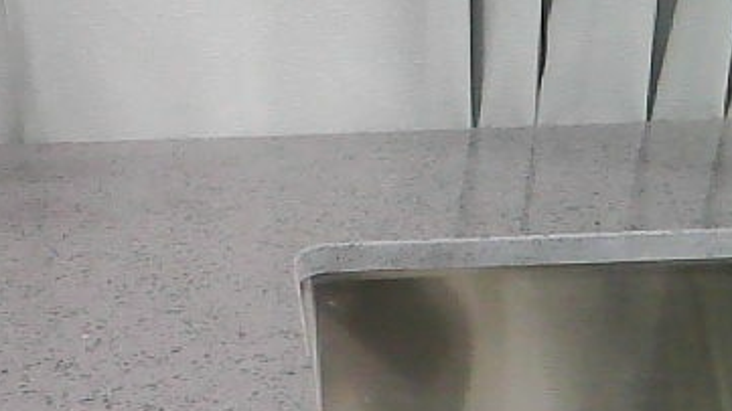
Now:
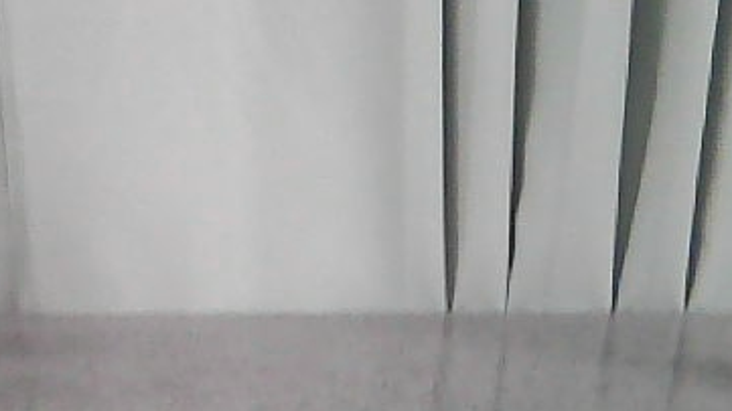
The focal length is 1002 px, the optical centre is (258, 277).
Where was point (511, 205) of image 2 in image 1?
[541, 9]
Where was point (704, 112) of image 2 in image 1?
out of view
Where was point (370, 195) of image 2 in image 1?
[389, 3]
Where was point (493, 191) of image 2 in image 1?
out of view
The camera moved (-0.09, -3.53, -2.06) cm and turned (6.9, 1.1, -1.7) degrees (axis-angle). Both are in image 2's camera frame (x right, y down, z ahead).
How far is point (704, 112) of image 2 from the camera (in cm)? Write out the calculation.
Match in image 1: out of view, so can't triangulate
Estimated depth: about 61.9 cm
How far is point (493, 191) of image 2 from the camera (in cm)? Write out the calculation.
Match in image 1: out of view, so can't triangulate
Estimated depth: about 63.6 cm
